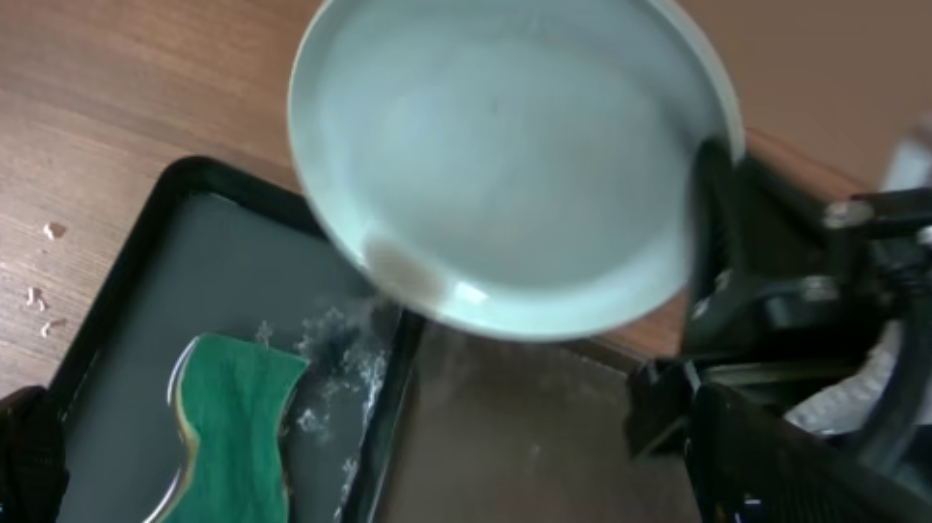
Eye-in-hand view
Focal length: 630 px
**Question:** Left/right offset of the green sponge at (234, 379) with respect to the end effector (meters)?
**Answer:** 0.081 meters to the left.

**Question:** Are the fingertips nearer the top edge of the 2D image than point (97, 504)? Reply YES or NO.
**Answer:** YES.

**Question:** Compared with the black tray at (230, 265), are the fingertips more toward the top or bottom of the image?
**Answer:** Bottom.

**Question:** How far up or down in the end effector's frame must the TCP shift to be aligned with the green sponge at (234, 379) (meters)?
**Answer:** 0.181 meters down.

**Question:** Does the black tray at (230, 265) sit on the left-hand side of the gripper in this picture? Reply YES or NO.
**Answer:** YES.

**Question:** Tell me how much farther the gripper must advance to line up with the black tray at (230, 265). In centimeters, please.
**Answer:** 27.9 centimeters.

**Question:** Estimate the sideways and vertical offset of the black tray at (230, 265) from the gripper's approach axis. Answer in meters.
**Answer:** 0.095 meters to the left; 0.149 meters down.

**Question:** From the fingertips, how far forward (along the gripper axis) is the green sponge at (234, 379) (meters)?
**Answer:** 0.207 meters.

